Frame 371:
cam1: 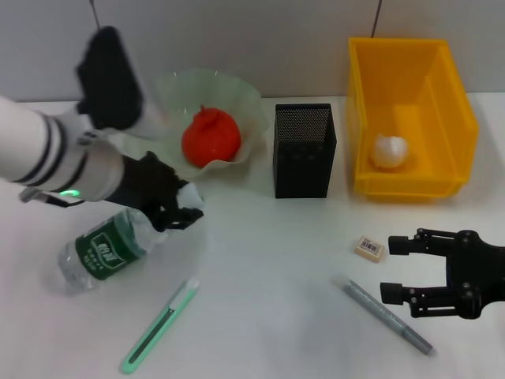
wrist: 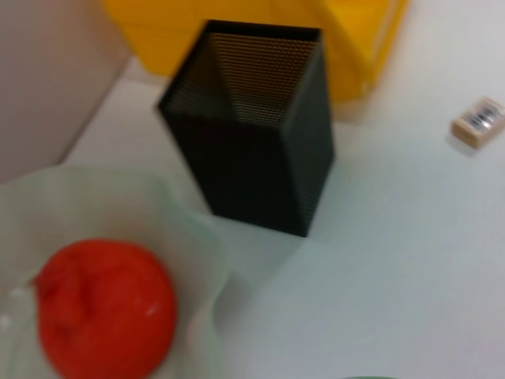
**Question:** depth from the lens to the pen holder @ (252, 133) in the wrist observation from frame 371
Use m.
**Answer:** 0.246

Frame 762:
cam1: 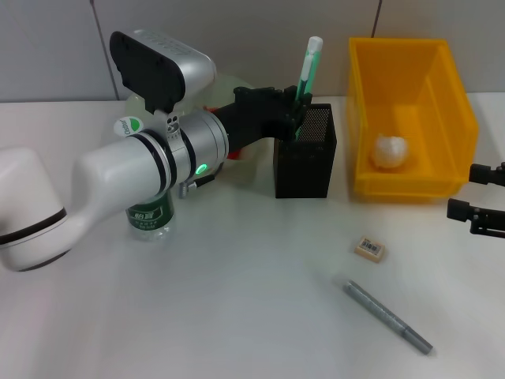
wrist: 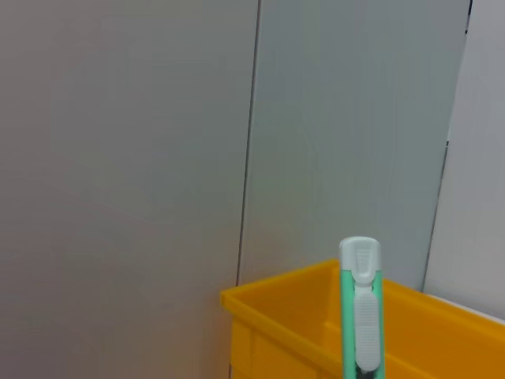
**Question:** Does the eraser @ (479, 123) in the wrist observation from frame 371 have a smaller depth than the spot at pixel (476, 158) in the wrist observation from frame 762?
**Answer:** Yes

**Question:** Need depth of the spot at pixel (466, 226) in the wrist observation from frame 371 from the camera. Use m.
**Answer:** 0.304

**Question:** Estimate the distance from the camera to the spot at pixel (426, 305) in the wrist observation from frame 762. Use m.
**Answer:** 0.380

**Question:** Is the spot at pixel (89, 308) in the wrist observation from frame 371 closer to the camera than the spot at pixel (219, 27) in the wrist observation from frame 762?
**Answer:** Yes

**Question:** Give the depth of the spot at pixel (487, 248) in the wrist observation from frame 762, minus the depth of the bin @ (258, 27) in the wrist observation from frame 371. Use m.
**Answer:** 0.370

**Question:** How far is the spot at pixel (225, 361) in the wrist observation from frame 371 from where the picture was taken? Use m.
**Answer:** 0.284

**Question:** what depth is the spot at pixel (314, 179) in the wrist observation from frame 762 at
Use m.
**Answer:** 0.452

